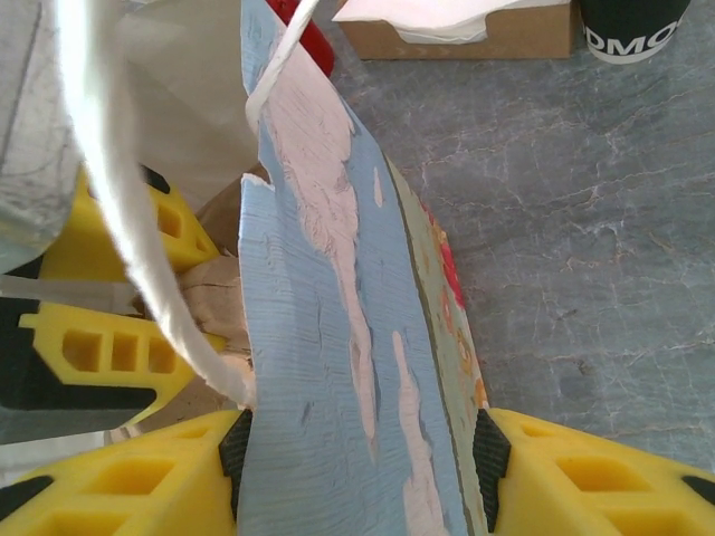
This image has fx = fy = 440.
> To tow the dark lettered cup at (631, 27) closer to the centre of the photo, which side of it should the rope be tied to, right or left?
left
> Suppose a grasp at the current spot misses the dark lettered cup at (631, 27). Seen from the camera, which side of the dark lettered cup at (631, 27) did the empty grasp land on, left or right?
left
